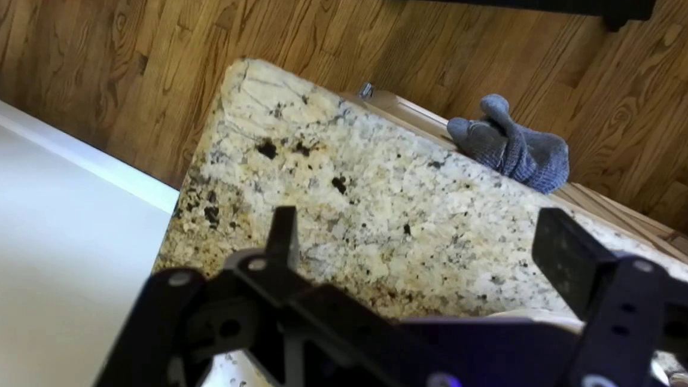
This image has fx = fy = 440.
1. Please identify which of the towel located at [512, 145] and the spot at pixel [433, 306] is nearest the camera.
The spot at pixel [433, 306]
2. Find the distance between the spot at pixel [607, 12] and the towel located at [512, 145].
About 85.8 cm
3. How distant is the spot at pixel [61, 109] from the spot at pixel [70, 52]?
About 20.7 cm
